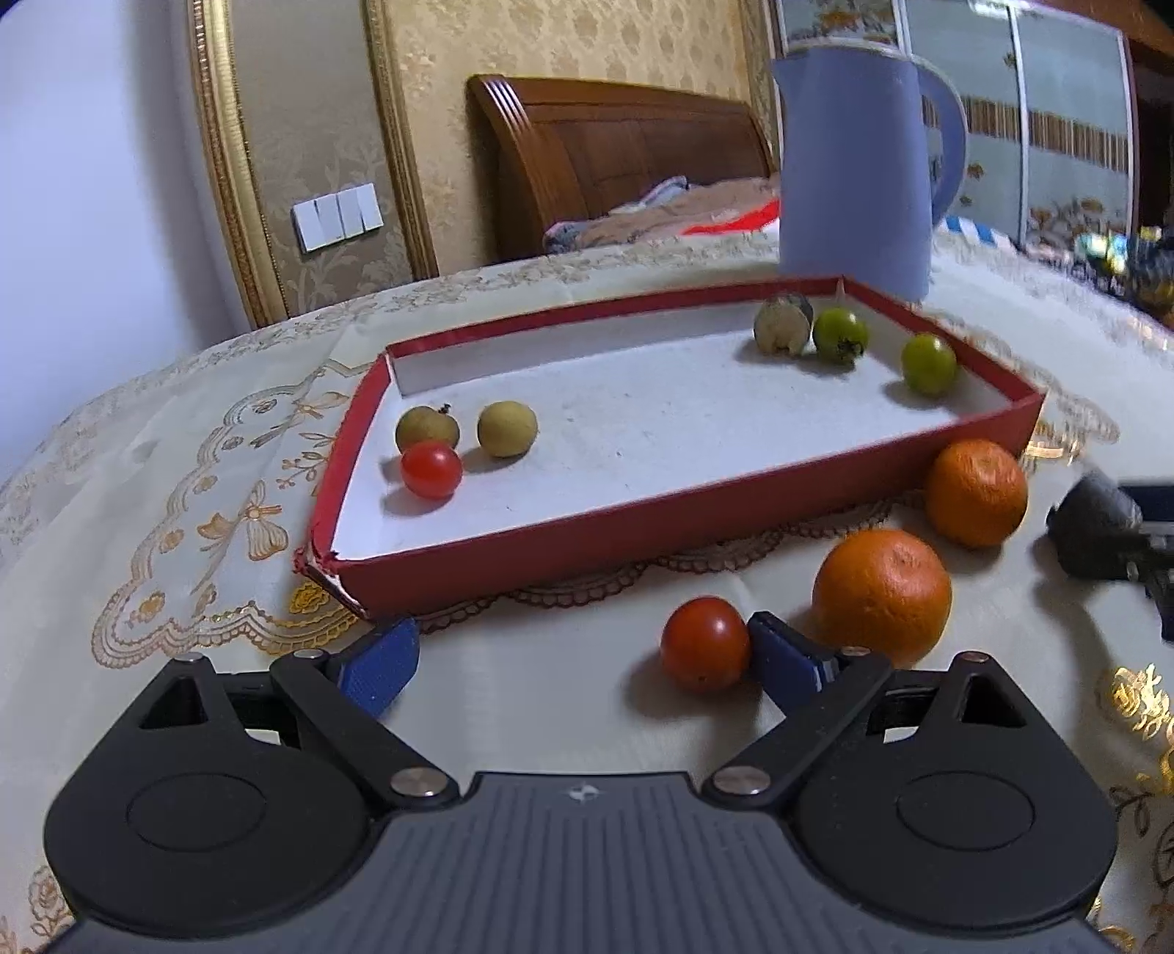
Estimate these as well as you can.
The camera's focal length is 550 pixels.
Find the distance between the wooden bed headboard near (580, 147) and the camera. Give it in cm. 121
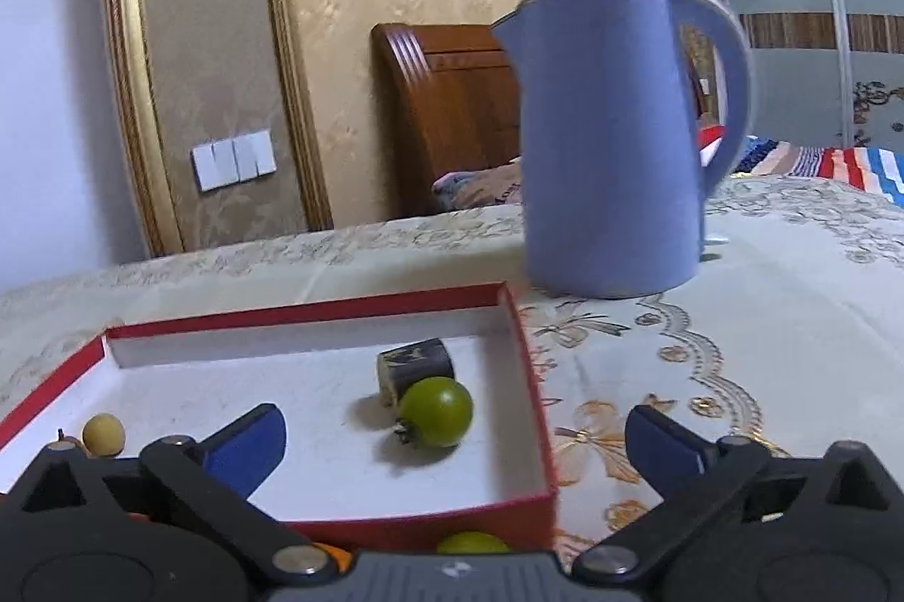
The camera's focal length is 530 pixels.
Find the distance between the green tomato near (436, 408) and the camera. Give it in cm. 23
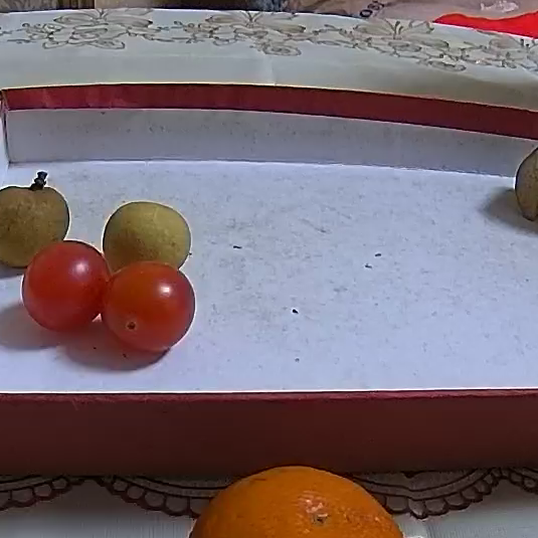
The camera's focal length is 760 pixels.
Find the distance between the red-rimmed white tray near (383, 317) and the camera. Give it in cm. 23
